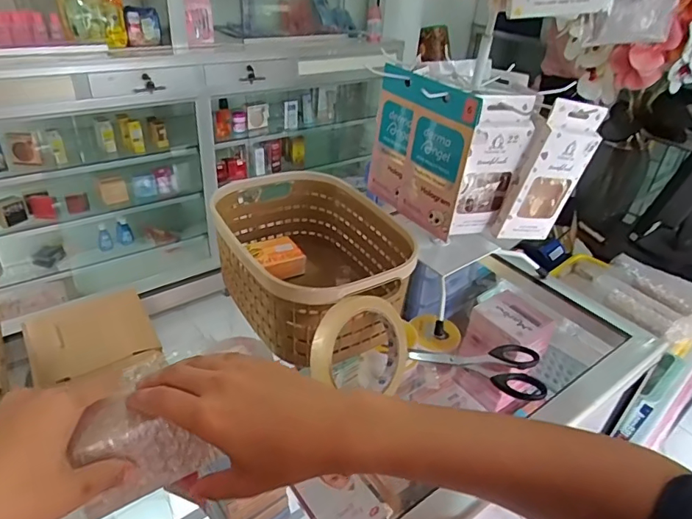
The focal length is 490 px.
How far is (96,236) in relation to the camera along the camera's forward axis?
1.779m

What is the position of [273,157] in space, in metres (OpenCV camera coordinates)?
(-0.294, -0.417, 2.005)

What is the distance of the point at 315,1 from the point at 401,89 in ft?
6.725

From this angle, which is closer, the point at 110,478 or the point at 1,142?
the point at 110,478

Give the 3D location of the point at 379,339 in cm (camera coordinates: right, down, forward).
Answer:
(3.2, 7.6, 46.4)

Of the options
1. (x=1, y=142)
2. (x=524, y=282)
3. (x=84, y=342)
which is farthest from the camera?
(x=1, y=142)

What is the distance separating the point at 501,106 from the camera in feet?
1.454

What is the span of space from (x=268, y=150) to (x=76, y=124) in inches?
26.94

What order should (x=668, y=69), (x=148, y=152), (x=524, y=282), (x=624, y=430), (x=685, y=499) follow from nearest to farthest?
(x=685, y=499)
(x=524, y=282)
(x=624, y=430)
(x=668, y=69)
(x=148, y=152)

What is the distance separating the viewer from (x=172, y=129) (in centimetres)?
206.9

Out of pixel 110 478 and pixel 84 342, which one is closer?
pixel 110 478

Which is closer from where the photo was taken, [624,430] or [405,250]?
[405,250]

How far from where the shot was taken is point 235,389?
0.292 meters

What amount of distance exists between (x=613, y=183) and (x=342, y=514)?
1.034 metres

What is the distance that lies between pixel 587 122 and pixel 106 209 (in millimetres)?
1692

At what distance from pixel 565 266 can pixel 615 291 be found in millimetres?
163

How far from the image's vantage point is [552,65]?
2109 mm

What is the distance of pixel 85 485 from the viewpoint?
0.270m

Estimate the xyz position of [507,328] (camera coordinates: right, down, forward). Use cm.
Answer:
(19.6, 8.3, 59.3)

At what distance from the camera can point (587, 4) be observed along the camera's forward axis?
1.158 feet

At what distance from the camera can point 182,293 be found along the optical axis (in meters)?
0.983

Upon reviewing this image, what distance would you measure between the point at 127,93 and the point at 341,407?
5.233 ft

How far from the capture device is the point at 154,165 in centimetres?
182.4
